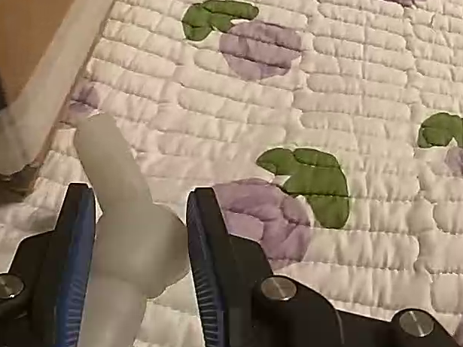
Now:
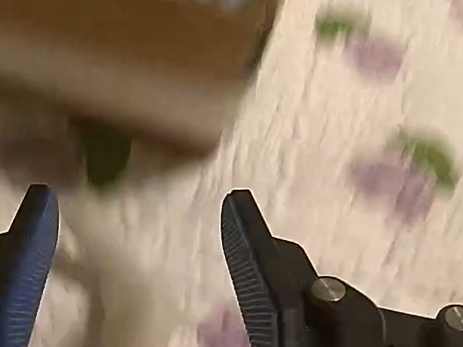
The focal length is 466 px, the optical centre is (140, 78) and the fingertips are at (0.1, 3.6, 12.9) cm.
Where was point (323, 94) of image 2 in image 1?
[187, 101]
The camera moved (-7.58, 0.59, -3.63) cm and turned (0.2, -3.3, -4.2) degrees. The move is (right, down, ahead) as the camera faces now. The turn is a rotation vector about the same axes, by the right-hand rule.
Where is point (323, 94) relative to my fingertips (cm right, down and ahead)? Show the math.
Same point in image 1: (187, 101)
Lens distortion: too large to triangulate
Depth ≈ 26.3 cm
Right of the camera ≈ 10.9 cm
Down from the camera ≈ 1.0 cm
Offset = (right, down, depth) - fingertips = (10.9, 1.0, 26.3) - (0.1, 3.6, 12.9) = (10.8, -2.6, 13.4) cm
Is that point where the fingertips would close? no
